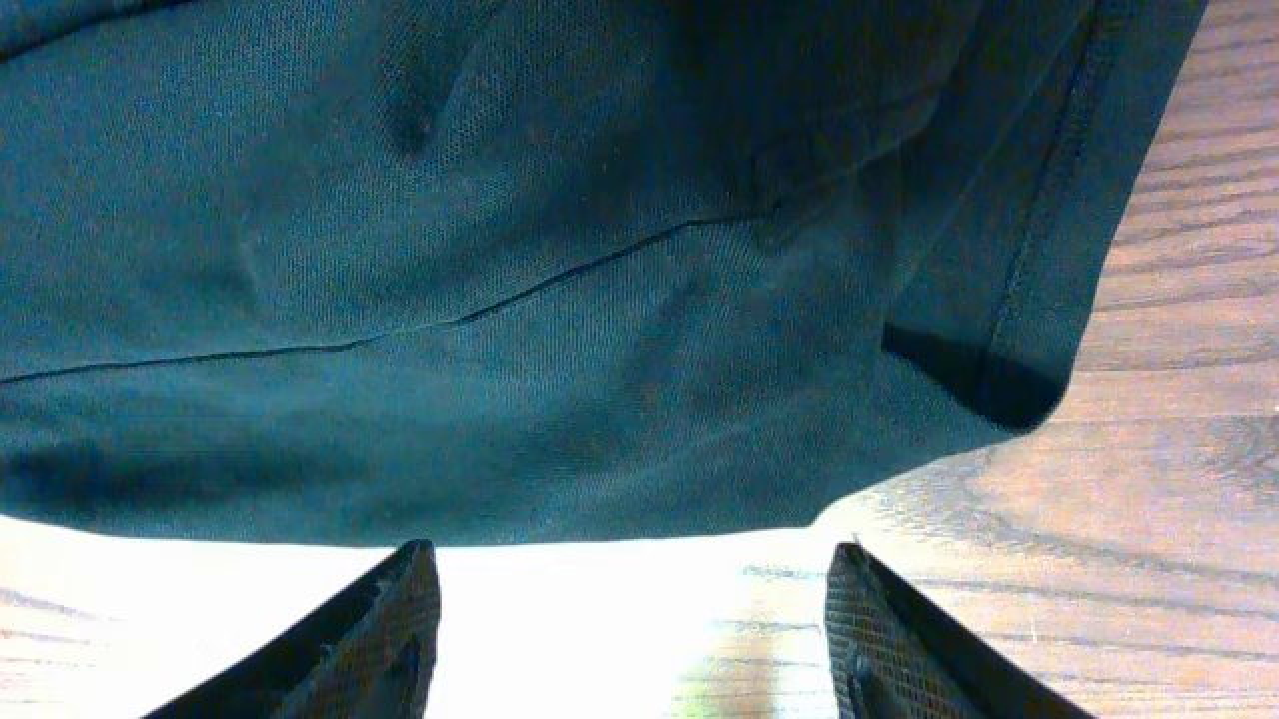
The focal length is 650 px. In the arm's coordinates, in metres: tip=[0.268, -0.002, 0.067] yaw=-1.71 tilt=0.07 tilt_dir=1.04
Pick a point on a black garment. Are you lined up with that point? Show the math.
Black garment: pixel (486, 272)
Where the gripper would land: (651, 389)
Error right in the picture ~ -0.037 m
Error up in the picture ~ 0.030 m
Picture right, in the arm's axes = (cos(yaw), sin(yaw)) = (cos(-1.71), sin(-1.71)) = (-0.139, -0.990)
Picture up, in the arm's axes = (-sin(yaw), cos(yaw)) = (0.990, -0.139)
Move = error right * picture right + error up * picture up = -0.037 * (-0.139, -0.990) + 0.030 * (0.990, -0.139) = (0.035, 0.032) m
Goal = tip + move = (0.268, -0.002) + (0.035, 0.032) = (0.303, 0.030) m
Distance to move = sqrt(0.035**2 + 0.032**2) = 0.047 m
Lined up (within 0.02 m)? 0.047 >= 0.02, so no
